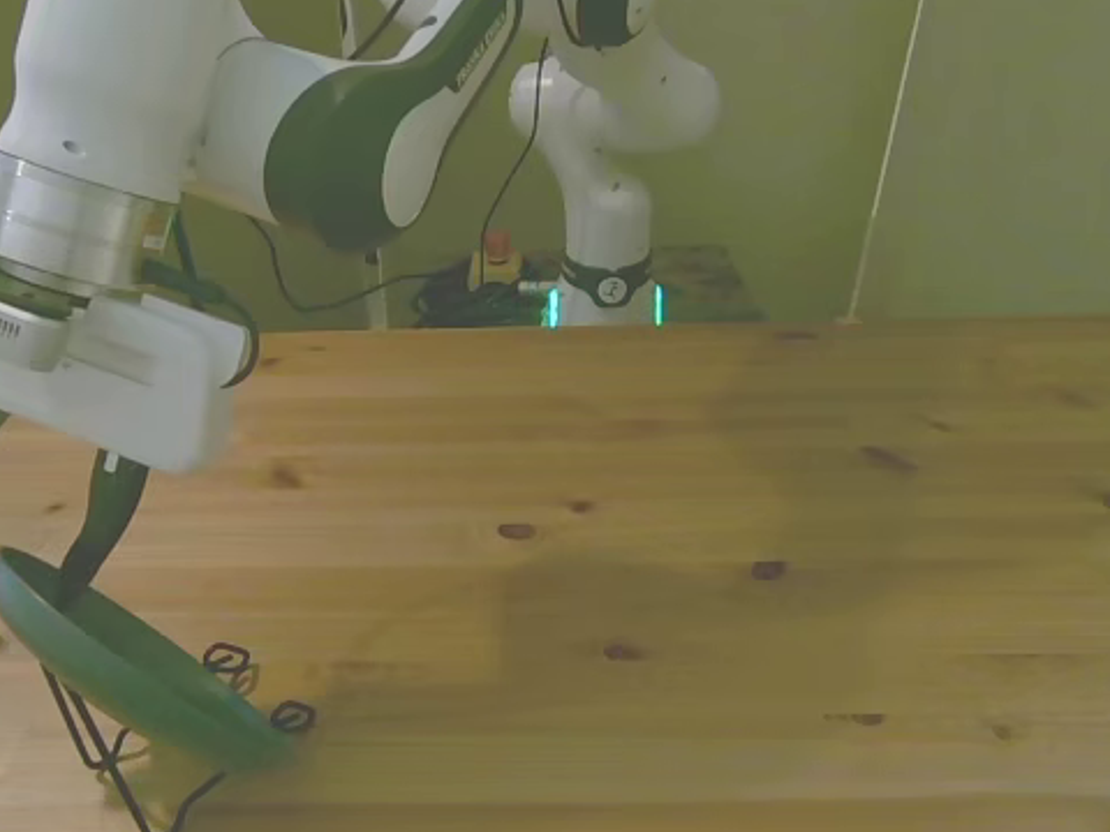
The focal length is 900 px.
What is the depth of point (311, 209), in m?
0.451
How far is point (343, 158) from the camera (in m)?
0.439
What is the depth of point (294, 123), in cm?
44.4
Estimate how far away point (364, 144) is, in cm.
44.0
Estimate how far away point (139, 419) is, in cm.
43.4
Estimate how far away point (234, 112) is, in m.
0.458
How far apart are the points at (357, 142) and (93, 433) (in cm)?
19.2
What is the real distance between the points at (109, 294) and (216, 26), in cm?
13.8
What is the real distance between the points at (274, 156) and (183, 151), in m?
0.044
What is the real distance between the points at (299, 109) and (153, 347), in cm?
13.7
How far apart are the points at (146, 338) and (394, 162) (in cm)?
14.8
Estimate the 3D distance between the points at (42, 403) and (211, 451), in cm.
8.5
